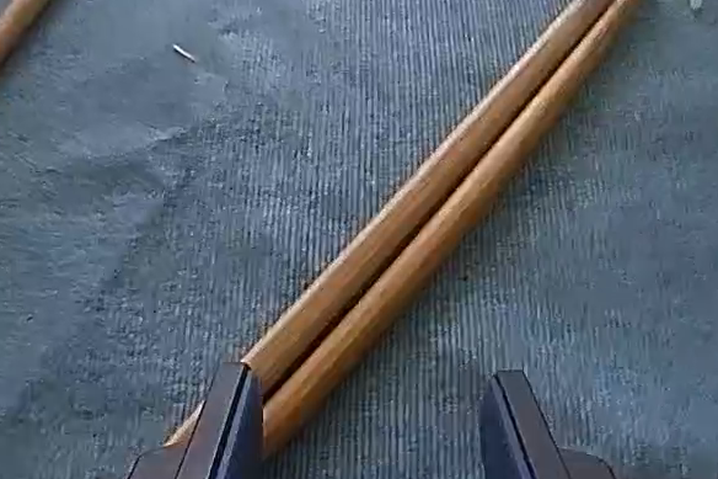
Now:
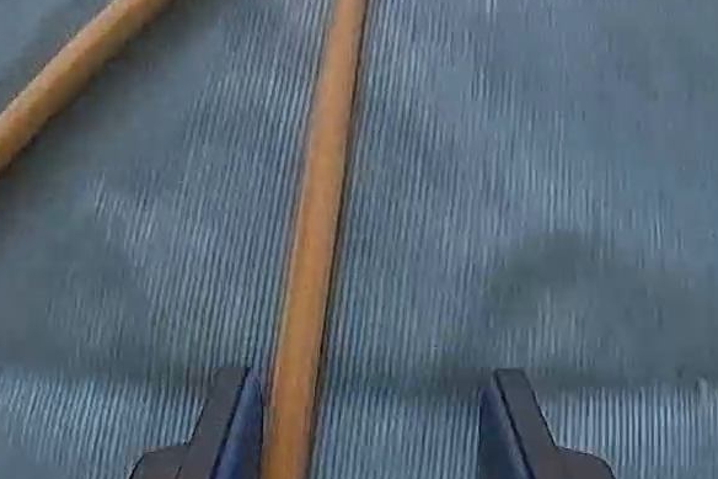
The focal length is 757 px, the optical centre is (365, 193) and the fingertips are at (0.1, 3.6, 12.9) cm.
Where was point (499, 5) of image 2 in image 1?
[543, 237]
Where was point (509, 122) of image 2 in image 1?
[573, 351]
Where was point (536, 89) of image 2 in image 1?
[592, 314]
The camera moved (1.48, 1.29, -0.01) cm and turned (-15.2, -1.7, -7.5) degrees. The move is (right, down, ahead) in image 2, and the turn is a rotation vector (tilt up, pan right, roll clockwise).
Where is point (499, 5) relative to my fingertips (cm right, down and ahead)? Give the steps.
Same point in image 1: (543, 237)
Lens distortion: small
With the camera's turn undone = (543, 237) rotated by (15.2, 1.7, 7.5) degrees = (576, 59)
Shift in x = 576 - 499 = 77 px
Pixels from centre = 576 - 365 = 211 px
Depth = (focal length × move right - pixels from centre × move ahead) / shift = (757 × 1.48 - 211 × (-0.01)) / 77 = (1120.36 - (-2.11)) / 77 = 1122.47 / 77 = 14.6 cm
Right of the camera ≈ 2.7 cm
Down from the camera ≈ -3.7 cm
From the fingertips = (right, down, depth) - fingertips = (2.7, -3.7, 14.6) - (0.1, 3.6, 12.9) = (2.6, -7.3, 1.7) cm
Between the fingers? no
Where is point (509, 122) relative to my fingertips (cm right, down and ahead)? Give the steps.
Same point in image 1: (573, 351)
Lens distortion: small
With the camera's turn undone = (573, 351) rotated by (15.2, 1.7, 7.5) degrees = (583, 176)
Shift in x = 583 - 509 = 74 px
Pixels from centre = 583 - 365 = 218 px
Depth = (focal length × move right - pixels from centre × move ahead) / shift = (757 × 1.48 - 218 × (-0.01)) / 74 = (1120.36 - (-2.18)) / 74 = 1122.54 / 74 = 15.2 cm
Right of the camera = (x - centre x) × depth / focal length = (509 - 365) × 15.2 / 757 = 2.9 cm
Down from the camera = (y - centre y) × depth / focal length = (122 - 193) × 15.2 / 757 = -1.4 cm
From the fingertips = (right, down, depth) - fingertips = (2.9, -1.4, 15.2) - (0.1, 3.6, 12.9) = (2.8, -5.0, 2.3) cm
Between the fingers? no
